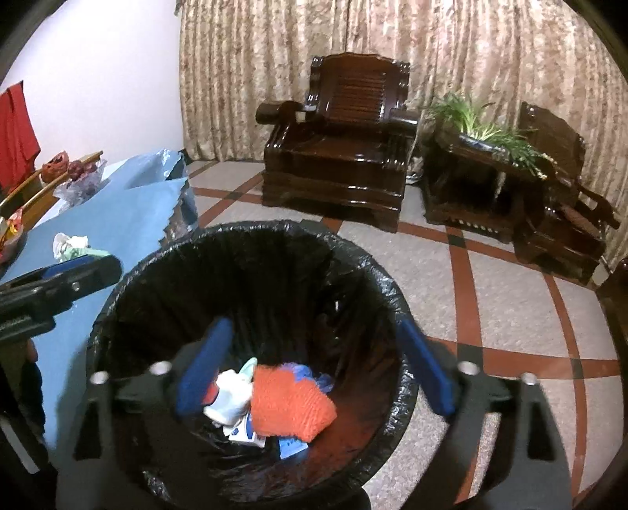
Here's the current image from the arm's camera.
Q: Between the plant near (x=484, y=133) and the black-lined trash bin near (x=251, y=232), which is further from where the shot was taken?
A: the plant
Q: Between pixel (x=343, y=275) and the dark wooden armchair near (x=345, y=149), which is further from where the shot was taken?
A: the dark wooden armchair near (x=345, y=149)
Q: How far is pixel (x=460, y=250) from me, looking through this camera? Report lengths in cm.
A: ~110.5 centimeters
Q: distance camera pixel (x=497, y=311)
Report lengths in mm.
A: ~791 millimeters
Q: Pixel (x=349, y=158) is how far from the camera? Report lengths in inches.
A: ~43.1 inches
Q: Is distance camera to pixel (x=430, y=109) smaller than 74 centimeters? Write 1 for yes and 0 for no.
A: 0
